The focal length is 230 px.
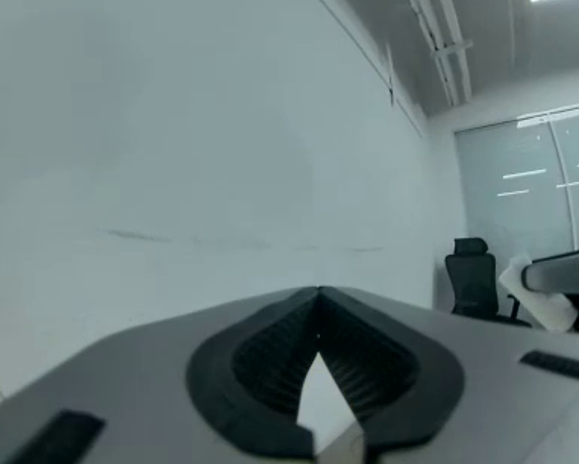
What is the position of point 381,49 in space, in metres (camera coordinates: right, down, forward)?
(0.607, -1.204, 1.135)

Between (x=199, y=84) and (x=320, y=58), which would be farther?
(x=320, y=58)

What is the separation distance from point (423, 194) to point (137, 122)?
178.7cm

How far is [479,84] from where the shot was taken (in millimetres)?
1551

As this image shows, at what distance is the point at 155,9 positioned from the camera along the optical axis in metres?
0.255

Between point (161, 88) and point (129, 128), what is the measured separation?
0.087m

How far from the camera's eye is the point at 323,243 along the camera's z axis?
631 mm

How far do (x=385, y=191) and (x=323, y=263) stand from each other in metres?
0.544

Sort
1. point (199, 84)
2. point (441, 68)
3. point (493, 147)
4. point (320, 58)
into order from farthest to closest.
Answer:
point (493, 147) > point (441, 68) > point (320, 58) > point (199, 84)

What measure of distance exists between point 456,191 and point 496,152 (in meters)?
0.555

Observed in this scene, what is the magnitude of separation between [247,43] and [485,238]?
226.7 centimetres

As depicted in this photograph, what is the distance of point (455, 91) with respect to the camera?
155.6cm

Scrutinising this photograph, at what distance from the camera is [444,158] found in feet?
6.092

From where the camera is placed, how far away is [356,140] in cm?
77.2

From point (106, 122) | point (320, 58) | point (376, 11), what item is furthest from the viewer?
point (376, 11)

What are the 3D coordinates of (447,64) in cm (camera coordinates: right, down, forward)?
(127.4, -129.2, 124.8)

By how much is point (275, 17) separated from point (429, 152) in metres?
2.072

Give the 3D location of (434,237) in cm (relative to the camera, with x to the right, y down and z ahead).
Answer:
(124.9, 9.3, 179.0)

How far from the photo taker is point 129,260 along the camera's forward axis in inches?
12.03

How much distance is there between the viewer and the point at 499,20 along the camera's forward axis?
3.450 feet

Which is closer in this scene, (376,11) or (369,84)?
(369,84)

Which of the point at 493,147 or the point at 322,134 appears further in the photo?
the point at 493,147

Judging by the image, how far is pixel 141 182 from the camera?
0.308 m
